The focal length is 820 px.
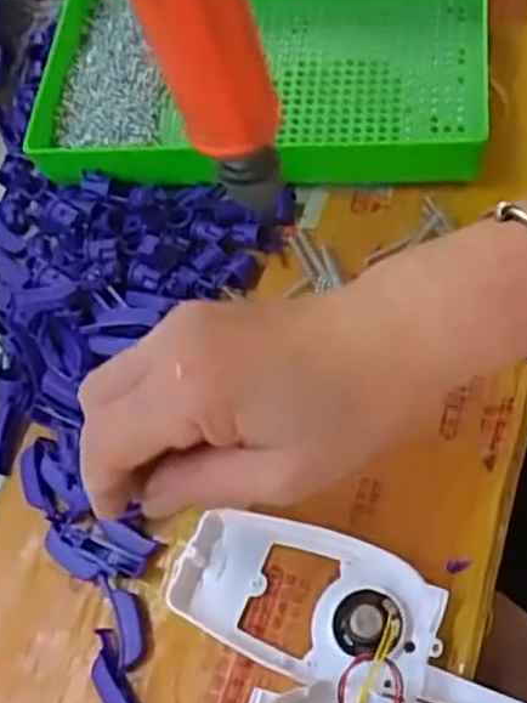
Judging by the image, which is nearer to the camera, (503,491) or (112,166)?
(503,491)

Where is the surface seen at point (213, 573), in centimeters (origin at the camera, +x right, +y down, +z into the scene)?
(-2.1, 9.7, 35.8)

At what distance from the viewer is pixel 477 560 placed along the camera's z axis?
0.335 m

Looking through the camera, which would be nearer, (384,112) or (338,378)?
(338,378)

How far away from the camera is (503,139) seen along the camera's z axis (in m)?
0.448

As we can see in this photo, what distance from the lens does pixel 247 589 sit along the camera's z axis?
0.352 meters

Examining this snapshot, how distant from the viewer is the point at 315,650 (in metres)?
0.333

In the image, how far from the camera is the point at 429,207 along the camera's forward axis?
0.414 meters

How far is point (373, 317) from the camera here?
0.268 metres

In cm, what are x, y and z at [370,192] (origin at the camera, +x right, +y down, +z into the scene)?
(5.9, -8.5, 43.7)

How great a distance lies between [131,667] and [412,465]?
14.8 centimetres

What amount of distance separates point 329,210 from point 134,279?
0.107 metres

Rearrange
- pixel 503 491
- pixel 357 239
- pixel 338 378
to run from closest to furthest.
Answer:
pixel 338 378 → pixel 503 491 → pixel 357 239

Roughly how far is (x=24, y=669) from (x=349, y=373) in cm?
20.7

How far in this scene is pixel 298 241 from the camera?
43.3 centimetres

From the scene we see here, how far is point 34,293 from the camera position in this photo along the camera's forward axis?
1.357 ft

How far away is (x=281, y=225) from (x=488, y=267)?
18.4 cm

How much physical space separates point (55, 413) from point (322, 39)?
0.864 ft

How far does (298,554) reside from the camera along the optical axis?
35.9 centimetres

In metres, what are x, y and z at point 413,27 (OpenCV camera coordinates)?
(0.089, -0.190, 0.480)

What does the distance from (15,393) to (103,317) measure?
0.186 ft

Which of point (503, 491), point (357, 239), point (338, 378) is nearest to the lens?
point (338, 378)
